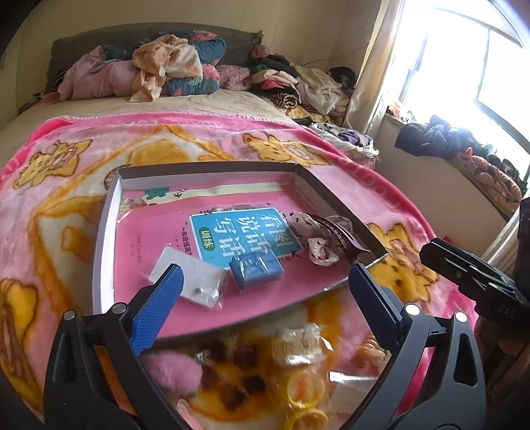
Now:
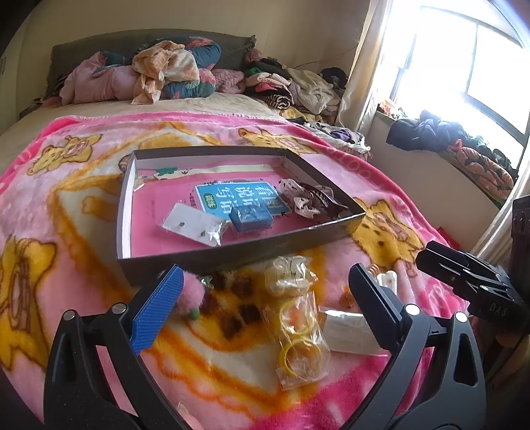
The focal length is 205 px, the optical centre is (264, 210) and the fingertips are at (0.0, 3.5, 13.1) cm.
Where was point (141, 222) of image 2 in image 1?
[125, 267]
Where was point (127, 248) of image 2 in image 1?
[108, 302]
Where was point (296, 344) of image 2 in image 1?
[303, 417]
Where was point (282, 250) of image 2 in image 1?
[293, 310]
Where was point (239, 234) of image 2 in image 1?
[242, 291]
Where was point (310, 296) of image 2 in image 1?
[321, 367]
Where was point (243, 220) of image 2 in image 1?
[247, 277]
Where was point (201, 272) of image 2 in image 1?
[198, 343]
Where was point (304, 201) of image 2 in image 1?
[321, 244]
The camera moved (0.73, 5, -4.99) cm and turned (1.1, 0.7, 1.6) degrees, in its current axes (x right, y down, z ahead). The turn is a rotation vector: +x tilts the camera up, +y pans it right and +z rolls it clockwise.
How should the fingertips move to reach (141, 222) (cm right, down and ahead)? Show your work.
In image 1: (125, 267)
Lens distortion: too large to triangulate
Depth by eye ≈ 21.0 cm
Right of the camera ≈ -14.5 cm
Down from the camera ≈ 1.4 cm
From the fingertips = (right, down, depth) − fingertips = (-14.5, 1.4, 21.0) − (0.0, 3.5, 13.1) = (-14.5, -2.1, 7.9) cm
Between the fingers? no
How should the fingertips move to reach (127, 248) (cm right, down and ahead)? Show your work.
In image 1: (108, 302)
Lens distortion: too large to triangulate
Depth by eye ≈ 16.1 cm
Right of the camera ≈ -13.0 cm
Down from the camera ≈ 3.6 cm
From the fingertips = (right, down, depth) − fingertips = (-13.0, 3.6, 16.1) − (0.0, 3.5, 13.1) = (-13.0, 0.1, 3.0) cm
Between the fingers? no
